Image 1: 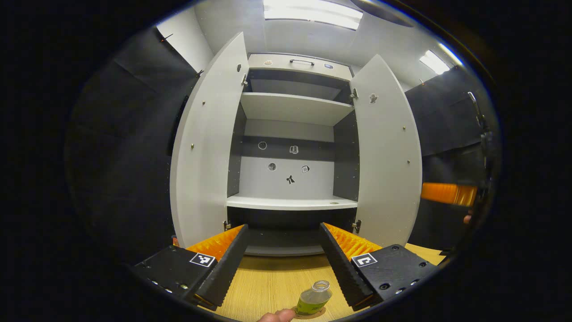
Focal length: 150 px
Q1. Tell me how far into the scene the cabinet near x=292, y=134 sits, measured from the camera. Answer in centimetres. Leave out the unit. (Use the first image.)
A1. 68.9

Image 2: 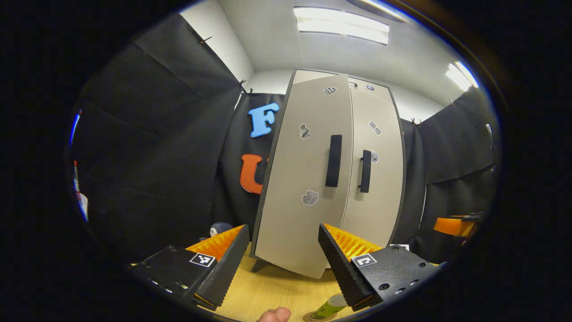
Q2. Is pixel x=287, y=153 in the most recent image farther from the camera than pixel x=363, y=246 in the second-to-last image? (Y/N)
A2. Y

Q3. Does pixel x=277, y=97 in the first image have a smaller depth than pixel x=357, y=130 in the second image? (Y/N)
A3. N

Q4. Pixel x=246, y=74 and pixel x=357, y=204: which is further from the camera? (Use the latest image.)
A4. pixel x=246, y=74

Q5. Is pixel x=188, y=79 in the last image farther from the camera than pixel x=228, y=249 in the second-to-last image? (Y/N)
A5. Y

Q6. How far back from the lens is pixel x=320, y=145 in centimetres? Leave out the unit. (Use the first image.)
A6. 70.2

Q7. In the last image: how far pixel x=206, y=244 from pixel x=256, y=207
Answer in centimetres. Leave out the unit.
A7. 86.4

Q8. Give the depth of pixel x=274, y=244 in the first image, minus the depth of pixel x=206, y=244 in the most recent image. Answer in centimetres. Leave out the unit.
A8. 34.9

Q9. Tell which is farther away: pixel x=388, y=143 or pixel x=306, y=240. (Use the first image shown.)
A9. pixel x=306, y=240

